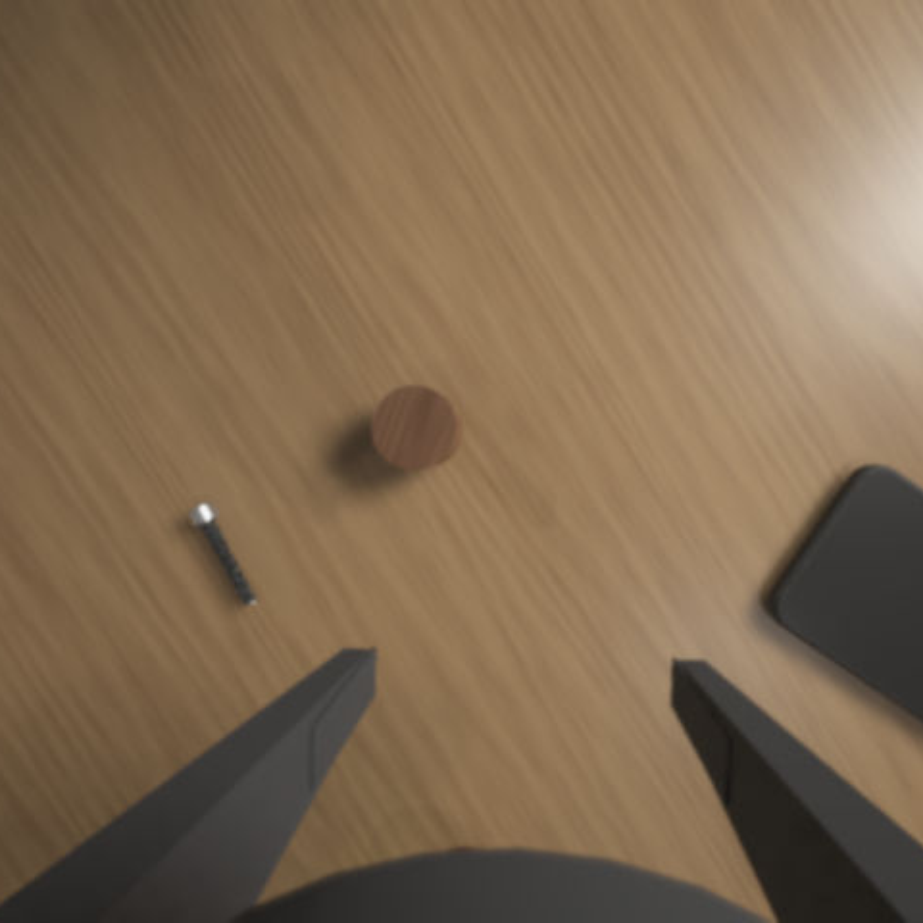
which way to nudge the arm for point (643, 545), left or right right
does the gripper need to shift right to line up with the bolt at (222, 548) no
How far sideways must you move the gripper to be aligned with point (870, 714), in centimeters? right 13.0
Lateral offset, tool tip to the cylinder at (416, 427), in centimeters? left 3.6
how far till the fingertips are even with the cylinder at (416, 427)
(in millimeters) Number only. 53
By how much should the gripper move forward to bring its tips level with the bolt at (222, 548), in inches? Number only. 2.6
